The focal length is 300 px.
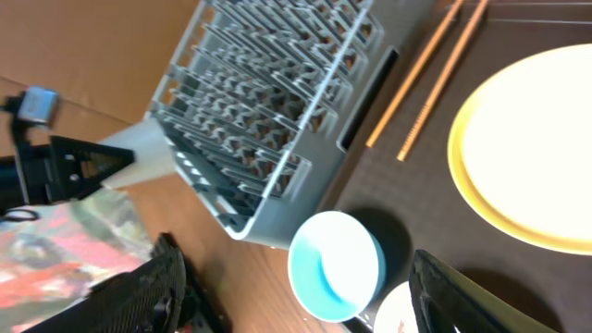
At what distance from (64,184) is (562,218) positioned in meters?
0.462

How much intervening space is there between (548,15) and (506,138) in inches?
5.27

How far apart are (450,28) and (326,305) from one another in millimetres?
372

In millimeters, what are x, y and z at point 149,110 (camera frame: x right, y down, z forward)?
(-338, -129, 702)

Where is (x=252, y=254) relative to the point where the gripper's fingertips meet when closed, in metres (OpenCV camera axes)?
(-0.066, 0.112, 0.395)

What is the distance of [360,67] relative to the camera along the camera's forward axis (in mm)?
376

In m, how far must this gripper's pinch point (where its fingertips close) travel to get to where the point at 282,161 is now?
0.269

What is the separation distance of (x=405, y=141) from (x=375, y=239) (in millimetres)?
128

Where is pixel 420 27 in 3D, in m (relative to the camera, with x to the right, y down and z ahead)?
(0.167, -0.181, 0.392)

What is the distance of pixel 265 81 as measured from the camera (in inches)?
22.52

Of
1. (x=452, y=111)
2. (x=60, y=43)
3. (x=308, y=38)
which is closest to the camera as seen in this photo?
(x=452, y=111)

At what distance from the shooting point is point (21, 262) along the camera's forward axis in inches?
33.18

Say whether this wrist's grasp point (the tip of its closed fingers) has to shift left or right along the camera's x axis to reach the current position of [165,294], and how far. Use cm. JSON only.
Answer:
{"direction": "left", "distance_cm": 3.5}

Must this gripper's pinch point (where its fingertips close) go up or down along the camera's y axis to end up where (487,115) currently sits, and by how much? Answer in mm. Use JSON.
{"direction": "up", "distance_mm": 87}

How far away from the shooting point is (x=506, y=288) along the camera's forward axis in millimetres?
269

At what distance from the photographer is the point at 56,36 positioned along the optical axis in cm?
69.4

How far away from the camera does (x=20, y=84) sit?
0.692 meters

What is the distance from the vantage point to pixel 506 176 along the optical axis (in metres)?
0.289

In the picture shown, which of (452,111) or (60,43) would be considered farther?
(60,43)

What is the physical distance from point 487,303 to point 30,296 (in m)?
1.223

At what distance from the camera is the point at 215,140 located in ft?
2.048

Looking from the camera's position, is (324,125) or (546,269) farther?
(324,125)

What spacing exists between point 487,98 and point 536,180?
94 mm

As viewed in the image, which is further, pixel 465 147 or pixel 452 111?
pixel 452 111

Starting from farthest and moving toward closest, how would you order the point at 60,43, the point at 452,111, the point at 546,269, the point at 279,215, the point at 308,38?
the point at 60,43, the point at 308,38, the point at 279,215, the point at 452,111, the point at 546,269

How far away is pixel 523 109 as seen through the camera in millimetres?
295

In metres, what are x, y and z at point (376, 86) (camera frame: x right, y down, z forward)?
(0.112, -0.105, 0.400)
